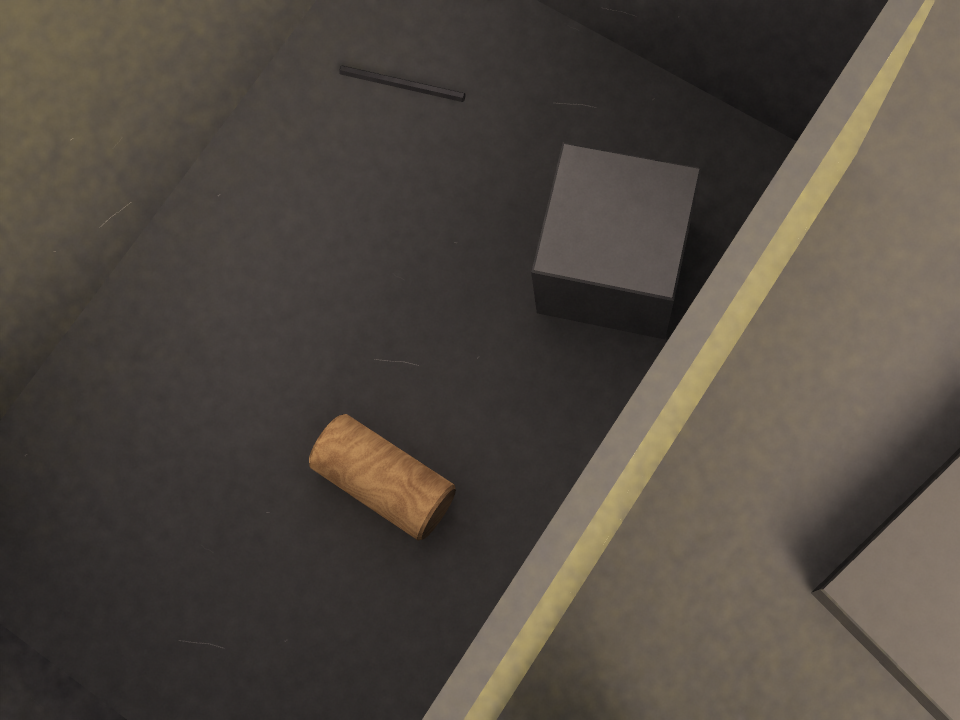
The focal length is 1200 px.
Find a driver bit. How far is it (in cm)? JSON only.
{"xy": [402, 83], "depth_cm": 55.0}
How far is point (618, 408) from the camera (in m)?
0.507
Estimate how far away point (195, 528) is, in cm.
50.9
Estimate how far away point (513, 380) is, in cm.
51.4
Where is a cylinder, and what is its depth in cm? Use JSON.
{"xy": [381, 476], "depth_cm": 48.1}
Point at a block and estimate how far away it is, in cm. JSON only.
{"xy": [614, 239], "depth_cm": 46.7}
